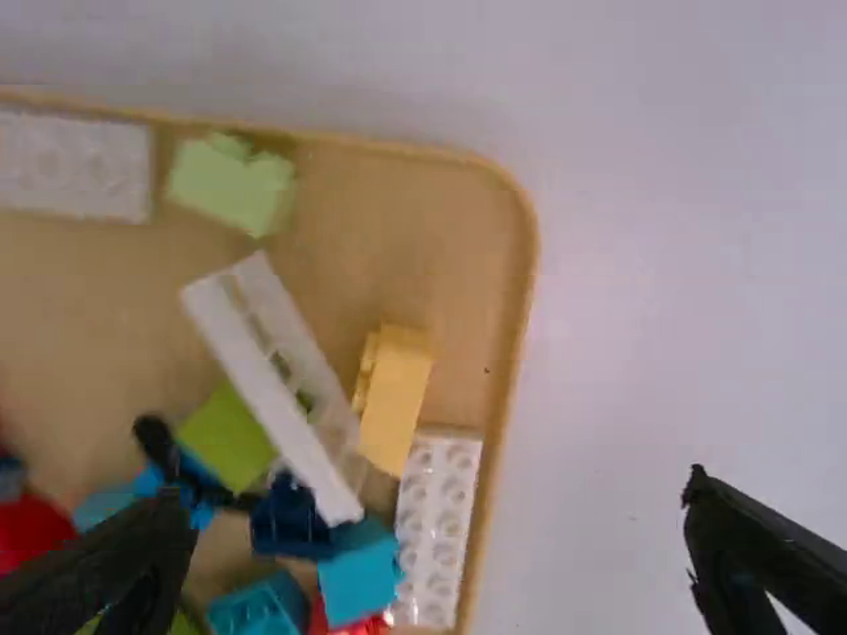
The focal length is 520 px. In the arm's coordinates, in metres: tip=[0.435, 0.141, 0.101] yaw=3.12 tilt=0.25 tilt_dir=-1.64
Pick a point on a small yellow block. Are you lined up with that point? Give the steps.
Small yellow block: pixel (399, 353)
Spot straight below the gripper: (434, 368)
Gap right in the picture ~ -0.012 m
Gap up in the picture ~ 0.006 m
Picture right, in the arm's axes = (cos(yaw), sin(yaw)) = (cos(3.12), sin(3.12)) = (-1.000, 0.022)
Picture up, in the arm's axes = (-sin(yaw), cos(yaw)) = (-0.022, -1.000)
Move = gap right * picture right + gap up * picture up = -0.012 * (-1.000, 0.022) + 0.006 * (-0.022, -1.000) = (0.012, -0.006) m
Goal = tip + move = (0.435, 0.141) + (0.012, -0.006) = (0.447, 0.135) m
Length of the move = sqrt(0.012**2 + (-0.006)**2) = 0.013 m
Lined up (within 0.02 m)? 0.013 < 0.02, so yes
